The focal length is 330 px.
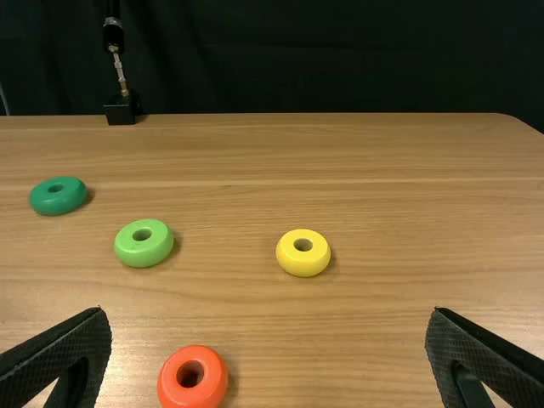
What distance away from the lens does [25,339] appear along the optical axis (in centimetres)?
24.5

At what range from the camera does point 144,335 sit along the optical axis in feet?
0.813

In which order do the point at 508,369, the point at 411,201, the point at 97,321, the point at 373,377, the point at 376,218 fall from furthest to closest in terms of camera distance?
the point at 411,201
the point at 376,218
the point at 373,377
the point at 97,321
the point at 508,369

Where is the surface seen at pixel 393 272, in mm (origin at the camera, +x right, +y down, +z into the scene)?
(115, 61, 298)

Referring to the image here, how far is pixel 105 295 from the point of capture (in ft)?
0.910

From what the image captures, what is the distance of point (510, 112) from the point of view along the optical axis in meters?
0.683

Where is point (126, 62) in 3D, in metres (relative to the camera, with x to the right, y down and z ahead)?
(-0.287, -0.294, 0.671)

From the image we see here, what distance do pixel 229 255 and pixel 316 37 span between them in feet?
1.642

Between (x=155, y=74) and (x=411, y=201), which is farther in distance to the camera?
(x=155, y=74)

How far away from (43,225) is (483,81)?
30.92 inches

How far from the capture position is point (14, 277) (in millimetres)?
293

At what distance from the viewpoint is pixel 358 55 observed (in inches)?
25.22

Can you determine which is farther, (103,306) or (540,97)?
(540,97)

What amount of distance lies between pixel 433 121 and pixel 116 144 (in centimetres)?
53.0

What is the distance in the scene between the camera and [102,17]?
1.976ft

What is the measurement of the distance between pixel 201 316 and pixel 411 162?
1.160 feet

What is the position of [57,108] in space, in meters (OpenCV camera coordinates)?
(-0.453, -0.211, 0.707)

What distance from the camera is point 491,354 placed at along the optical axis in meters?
0.067

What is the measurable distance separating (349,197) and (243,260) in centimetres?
15.7

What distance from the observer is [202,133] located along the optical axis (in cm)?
53.6

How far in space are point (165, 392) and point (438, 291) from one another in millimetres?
228

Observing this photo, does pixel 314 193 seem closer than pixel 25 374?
No

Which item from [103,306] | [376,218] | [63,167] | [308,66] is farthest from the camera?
[308,66]
